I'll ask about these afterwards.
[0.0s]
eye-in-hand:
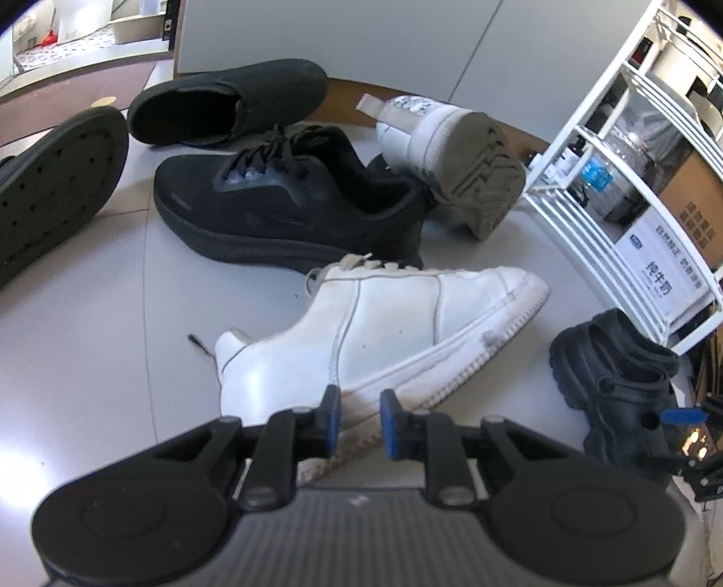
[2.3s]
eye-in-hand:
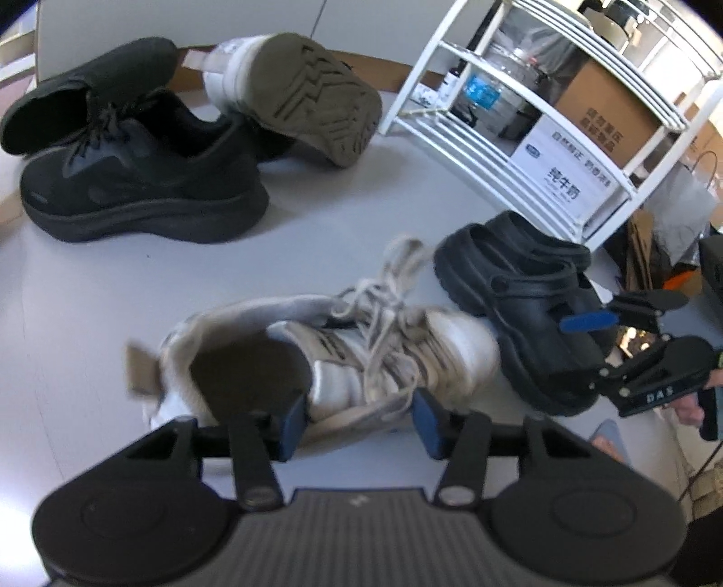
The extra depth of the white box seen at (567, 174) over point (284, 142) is 245 mm.
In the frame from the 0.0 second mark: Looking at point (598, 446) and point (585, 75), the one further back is point (585, 75).
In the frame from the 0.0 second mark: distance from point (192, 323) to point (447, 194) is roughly 240 mm
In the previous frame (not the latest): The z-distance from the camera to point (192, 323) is 254 mm.
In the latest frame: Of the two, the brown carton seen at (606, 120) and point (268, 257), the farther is the brown carton seen at (606, 120).
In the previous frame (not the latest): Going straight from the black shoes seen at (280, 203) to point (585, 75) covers 819 mm.
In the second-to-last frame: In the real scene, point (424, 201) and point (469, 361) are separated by 153 mm, point to point.
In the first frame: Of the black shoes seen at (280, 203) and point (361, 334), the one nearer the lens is point (361, 334).
